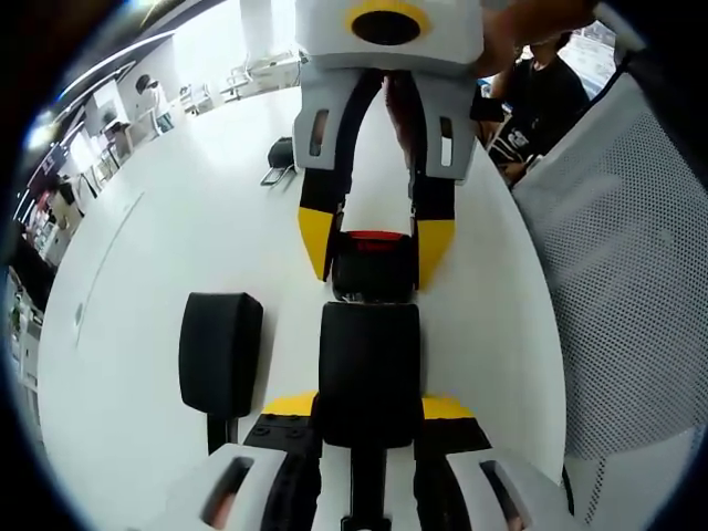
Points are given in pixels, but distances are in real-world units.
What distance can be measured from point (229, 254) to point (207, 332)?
0.267 ft

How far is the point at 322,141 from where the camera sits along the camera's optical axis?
4.46 inches

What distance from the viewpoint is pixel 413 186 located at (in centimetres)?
11.9

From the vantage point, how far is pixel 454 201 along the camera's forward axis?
0.391 ft

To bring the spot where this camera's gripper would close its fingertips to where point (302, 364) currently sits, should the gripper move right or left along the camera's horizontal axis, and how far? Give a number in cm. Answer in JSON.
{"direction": "left", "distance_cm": 4.1}

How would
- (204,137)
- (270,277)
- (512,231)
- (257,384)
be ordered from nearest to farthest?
(257,384) → (270,277) → (512,231) → (204,137)

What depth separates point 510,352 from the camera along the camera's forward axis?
135 mm

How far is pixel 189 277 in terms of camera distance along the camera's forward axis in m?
0.162

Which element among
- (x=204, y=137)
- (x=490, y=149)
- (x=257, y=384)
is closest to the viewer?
(x=257, y=384)

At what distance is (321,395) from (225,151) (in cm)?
35.2

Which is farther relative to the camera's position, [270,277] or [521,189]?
[521,189]

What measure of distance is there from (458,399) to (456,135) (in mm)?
150

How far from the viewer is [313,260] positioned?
14.7 cm

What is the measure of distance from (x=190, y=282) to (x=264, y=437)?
158mm

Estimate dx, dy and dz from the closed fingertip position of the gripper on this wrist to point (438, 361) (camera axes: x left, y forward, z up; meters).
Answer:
(-0.042, 0.019, 0.011)

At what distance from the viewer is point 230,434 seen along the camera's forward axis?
0.107 m

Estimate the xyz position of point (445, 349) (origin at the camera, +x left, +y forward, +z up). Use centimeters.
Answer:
(-5.0, 13.8, -4.1)

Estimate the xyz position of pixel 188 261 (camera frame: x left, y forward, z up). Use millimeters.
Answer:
(160, 169, 20)

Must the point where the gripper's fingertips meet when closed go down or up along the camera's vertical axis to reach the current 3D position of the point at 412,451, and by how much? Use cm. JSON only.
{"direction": "down", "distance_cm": 3.8}

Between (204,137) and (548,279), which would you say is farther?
(204,137)

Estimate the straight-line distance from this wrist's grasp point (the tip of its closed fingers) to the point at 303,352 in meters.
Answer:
0.049

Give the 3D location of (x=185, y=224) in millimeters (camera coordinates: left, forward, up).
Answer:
(193, 193, 64)

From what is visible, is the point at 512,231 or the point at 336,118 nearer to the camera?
the point at 336,118

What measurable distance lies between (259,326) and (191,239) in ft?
0.430

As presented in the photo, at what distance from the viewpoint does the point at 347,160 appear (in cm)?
12.7

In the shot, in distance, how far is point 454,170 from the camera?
0.110m

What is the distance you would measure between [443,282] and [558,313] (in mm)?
117
